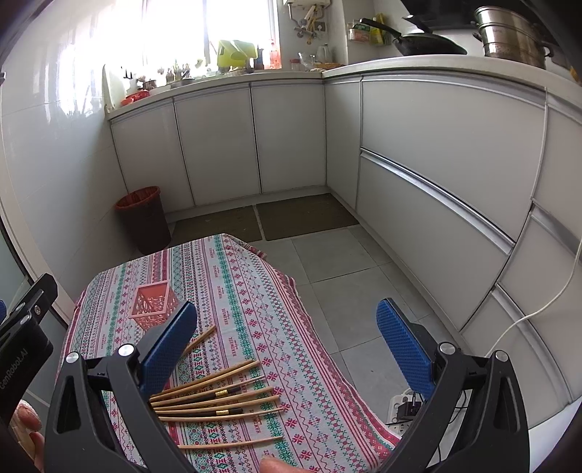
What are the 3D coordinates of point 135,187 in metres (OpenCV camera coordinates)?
(-0.862, -0.302, 1.038)

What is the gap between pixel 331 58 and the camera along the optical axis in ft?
3.870

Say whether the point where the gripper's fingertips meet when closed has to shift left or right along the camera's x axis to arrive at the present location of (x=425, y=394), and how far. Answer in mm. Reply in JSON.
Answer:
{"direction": "right", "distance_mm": 49}

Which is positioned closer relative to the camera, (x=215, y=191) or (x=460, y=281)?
(x=460, y=281)

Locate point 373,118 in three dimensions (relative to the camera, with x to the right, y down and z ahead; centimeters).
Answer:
(31.7, -45.0, 69.5)

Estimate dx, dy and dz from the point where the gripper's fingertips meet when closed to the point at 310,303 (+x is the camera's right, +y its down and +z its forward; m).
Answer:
(0.078, 0.173, 0.605)

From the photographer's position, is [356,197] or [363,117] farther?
[356,197]

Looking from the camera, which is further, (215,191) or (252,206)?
(252,206)

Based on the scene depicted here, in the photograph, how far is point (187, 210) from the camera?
1.216 metres

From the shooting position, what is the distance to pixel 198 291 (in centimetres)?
46.0

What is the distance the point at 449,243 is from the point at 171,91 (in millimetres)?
1287

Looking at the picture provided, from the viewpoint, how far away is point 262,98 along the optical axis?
960mm

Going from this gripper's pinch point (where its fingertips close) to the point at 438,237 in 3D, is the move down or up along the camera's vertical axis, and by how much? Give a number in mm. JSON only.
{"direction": "up", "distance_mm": 46}

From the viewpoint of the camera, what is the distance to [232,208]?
50.92 inches

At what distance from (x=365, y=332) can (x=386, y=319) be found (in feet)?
1.973

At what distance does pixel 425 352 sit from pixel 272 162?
47.86 inches

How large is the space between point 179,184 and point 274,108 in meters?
0.650

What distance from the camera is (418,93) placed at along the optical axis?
1.458ft

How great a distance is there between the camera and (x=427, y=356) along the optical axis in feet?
0.208

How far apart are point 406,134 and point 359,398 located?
0.686 meters

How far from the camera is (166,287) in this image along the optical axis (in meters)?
0.350

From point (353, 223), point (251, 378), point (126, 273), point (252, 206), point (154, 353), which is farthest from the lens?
point (252, 206)

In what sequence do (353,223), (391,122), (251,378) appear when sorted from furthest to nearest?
1. (353,223)
2. (391,122)
3. (251,378)

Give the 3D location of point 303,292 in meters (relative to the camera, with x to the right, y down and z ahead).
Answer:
(0.059, 0.180, 0.775)

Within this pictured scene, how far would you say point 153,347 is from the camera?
70 millimetres

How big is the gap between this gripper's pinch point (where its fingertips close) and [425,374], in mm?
86

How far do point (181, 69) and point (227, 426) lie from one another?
1899 mm
